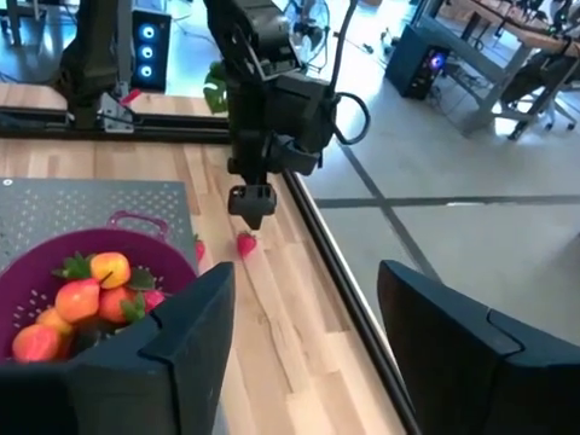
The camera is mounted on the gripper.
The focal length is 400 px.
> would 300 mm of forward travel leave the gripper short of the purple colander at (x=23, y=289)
No
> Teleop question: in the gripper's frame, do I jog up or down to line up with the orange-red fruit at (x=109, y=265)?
It's down.
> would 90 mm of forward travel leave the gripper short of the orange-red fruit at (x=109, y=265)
Yes
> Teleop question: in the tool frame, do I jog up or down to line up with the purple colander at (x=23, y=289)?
Move the gripper down.
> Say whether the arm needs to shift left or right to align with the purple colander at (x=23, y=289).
That's left.
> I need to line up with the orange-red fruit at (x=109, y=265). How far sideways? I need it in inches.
Should be 5.6 in left.
